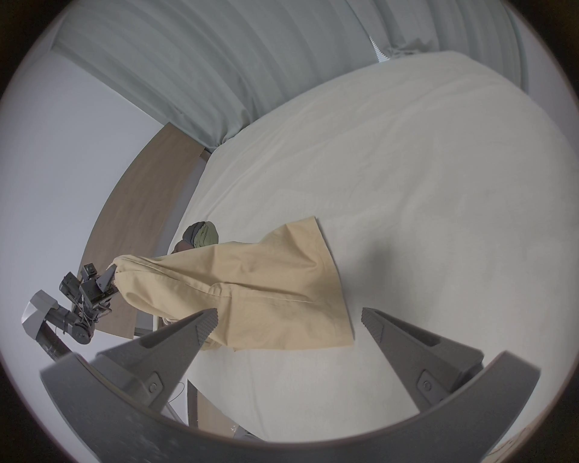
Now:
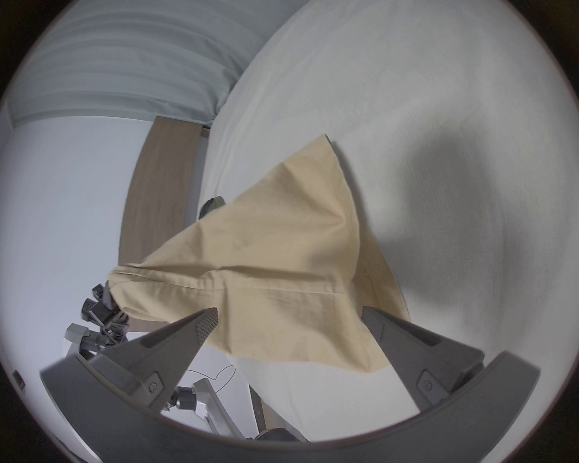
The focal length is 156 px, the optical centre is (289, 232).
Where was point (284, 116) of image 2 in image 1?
[288, 186]
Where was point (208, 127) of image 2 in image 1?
[210, 151]
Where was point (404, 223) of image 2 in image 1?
[346, 274]
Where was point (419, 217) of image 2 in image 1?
[354, 272]
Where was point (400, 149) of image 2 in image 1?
[352, 236]
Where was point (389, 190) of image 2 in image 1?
[341, 256]
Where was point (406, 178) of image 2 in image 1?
[351, 252]
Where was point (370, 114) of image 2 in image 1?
[342, 211]
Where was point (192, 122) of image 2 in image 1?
[198, 141]
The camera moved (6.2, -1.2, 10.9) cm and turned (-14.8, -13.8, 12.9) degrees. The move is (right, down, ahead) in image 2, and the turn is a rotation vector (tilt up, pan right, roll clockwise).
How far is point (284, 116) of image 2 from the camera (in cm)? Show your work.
Same point in image 1: (288, 186)
Lens distortion: too large to triangulate
Depth by eye: about 25.8 cm
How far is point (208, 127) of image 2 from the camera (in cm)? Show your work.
Same point in image 1: (210, 151)
Lens distortion: too large to triangulate
Depth by eye: about 104.6 cm
